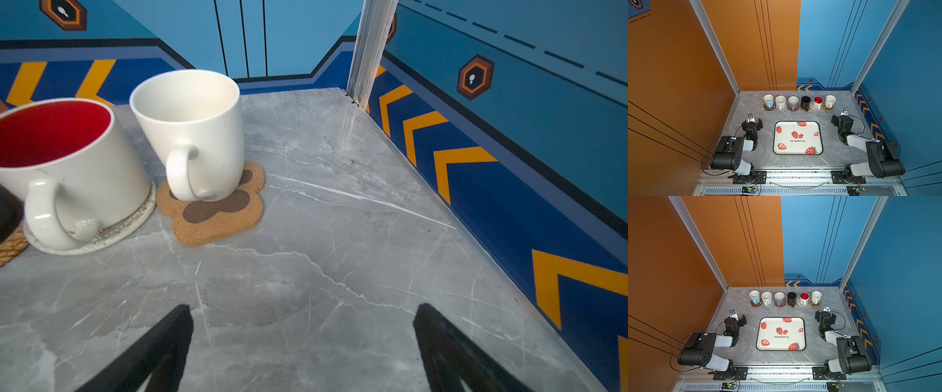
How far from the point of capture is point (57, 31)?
0.29 m

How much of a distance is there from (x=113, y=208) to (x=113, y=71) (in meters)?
0.27

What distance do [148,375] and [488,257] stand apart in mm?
365

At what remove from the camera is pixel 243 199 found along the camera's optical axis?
0.25 metres

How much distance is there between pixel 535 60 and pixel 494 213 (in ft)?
0.53

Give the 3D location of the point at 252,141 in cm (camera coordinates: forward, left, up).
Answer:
(32.1, 7.7, 6.5)

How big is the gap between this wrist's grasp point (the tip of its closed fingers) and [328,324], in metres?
0.11

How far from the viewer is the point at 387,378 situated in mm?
164

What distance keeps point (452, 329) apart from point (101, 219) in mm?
259

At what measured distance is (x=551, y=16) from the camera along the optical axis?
0.679ft

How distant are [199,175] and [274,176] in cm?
10.4

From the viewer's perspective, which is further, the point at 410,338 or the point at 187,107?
the point at 187,107

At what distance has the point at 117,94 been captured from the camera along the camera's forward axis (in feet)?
1.21

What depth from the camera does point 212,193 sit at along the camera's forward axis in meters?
0.21

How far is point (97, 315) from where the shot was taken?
0.565 feet

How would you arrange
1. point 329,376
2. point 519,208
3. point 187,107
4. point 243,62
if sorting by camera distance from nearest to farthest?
point 329,376
point 187,107
point 519,208
point 243,62

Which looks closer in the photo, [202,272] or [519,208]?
[202,272]

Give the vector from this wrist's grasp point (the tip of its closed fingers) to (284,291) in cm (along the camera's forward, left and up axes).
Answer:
(10.1, 1.9, -3.5)

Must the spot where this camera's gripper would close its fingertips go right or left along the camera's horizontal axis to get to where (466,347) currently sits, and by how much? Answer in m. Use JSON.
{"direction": "right", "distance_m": 0.051}

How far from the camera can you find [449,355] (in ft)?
0.24

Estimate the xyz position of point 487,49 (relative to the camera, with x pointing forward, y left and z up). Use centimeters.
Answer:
(25.9, -21.3, 15.4)

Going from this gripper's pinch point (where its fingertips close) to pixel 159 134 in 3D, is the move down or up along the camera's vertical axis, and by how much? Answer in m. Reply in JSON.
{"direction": "up", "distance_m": 0.088}

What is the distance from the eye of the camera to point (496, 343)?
185mm

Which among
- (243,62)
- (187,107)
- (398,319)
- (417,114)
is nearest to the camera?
(398,319)

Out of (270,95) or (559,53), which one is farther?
(270,95)

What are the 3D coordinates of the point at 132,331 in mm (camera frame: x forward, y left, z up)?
(168, 132, -102)

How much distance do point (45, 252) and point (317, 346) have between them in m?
0.24
